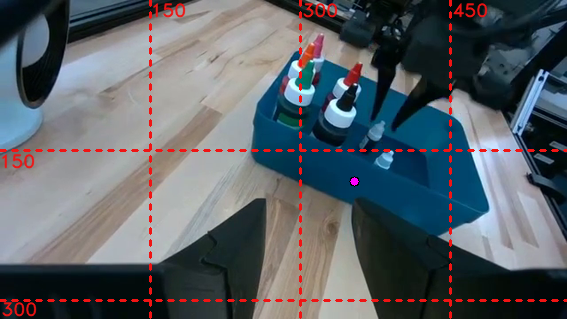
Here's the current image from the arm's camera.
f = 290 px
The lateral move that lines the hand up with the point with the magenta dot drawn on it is 6.0cm right.
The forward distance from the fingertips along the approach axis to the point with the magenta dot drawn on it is 17.5cm.
